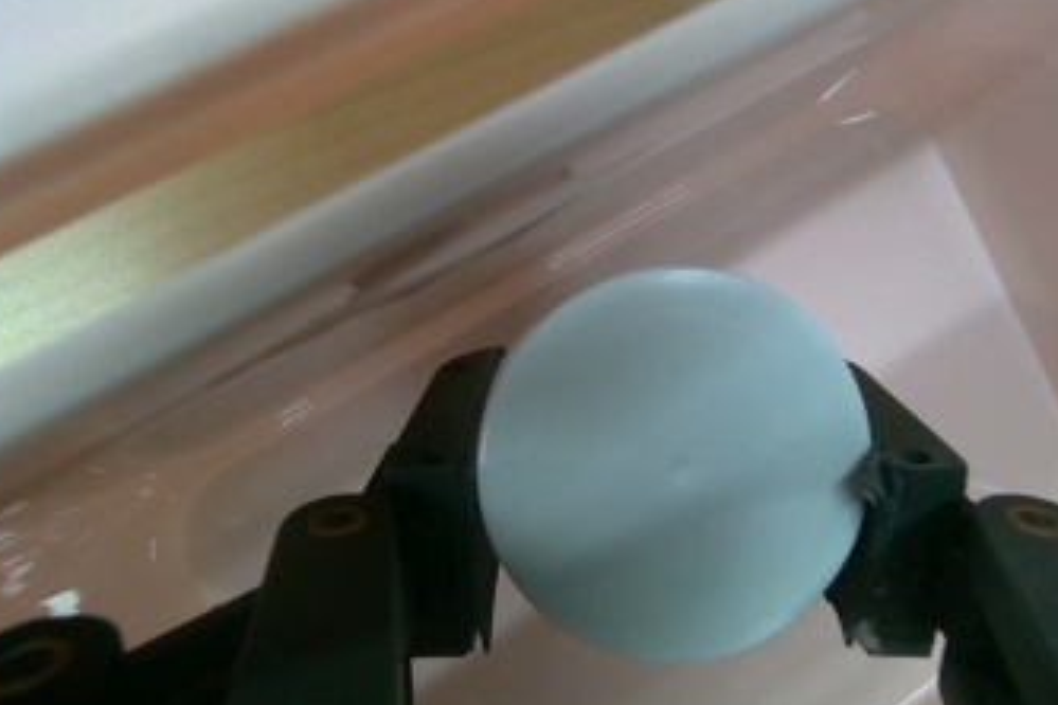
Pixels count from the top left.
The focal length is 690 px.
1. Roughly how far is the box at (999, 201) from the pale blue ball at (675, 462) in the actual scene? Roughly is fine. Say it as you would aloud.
fourteen centimetres
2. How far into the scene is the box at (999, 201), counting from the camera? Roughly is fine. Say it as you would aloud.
seventeen centimetres
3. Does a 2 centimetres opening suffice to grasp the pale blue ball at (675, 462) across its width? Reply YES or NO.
NO
